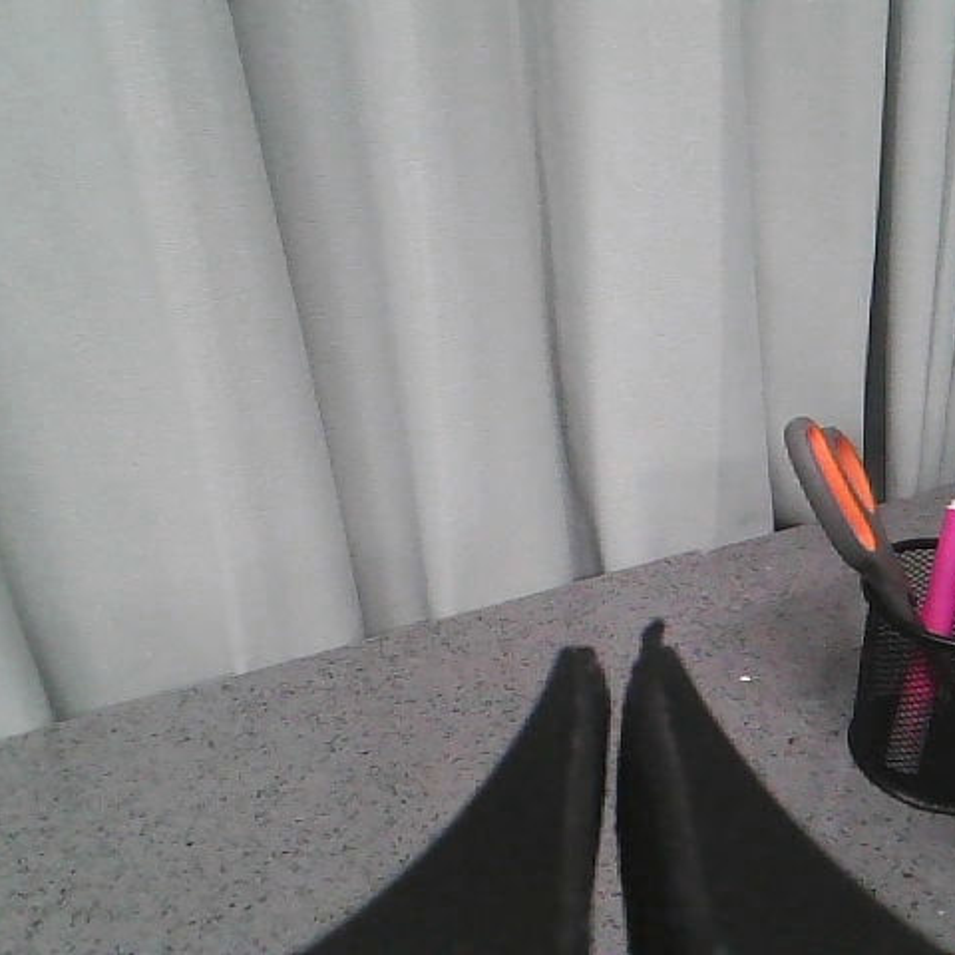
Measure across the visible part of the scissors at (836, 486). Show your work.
Actual size: about 8.6 cm
Edges: (810, 421), (882, 600)
Apparent size = sqrt((882 - 810)^2 + (600 - 421)^2) = 193 px
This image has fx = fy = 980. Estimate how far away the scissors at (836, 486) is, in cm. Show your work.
Depth = focal length * actual size / apparent size = 980 * 8.6 / 193 = 43.7 cm
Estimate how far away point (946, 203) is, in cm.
65.1
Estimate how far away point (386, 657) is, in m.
0.55
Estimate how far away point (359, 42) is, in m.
0.46
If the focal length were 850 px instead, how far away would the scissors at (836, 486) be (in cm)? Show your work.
Depth = focal length * actual size / apparent size = 850 * 8.6 / 193 = 37.9 cm
